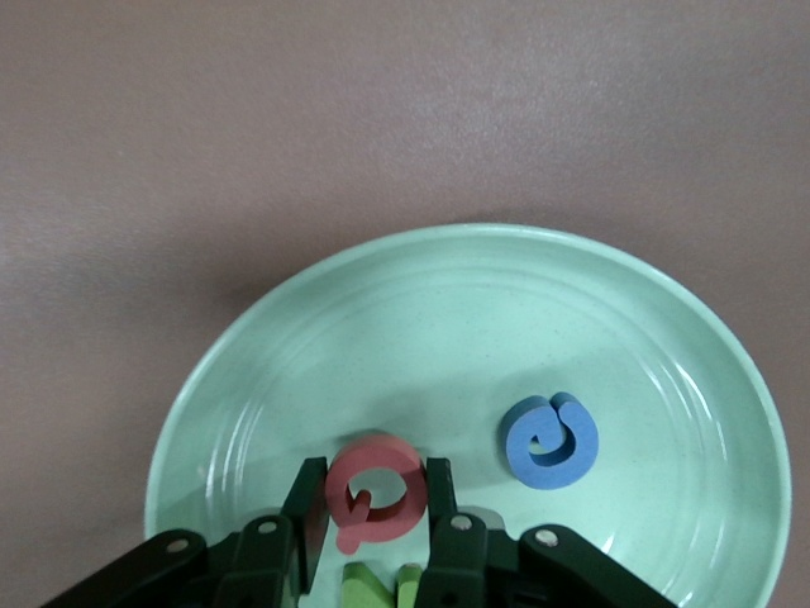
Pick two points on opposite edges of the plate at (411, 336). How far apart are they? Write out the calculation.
Real span ≈ 17.0 cm
Edges: (200, 362), (783, 439)
Span in the image = √((783 − 200)² + (439 − 362)²) = 588 px
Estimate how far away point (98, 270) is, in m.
0.156
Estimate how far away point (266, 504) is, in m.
0.170
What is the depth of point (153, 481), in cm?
14.1
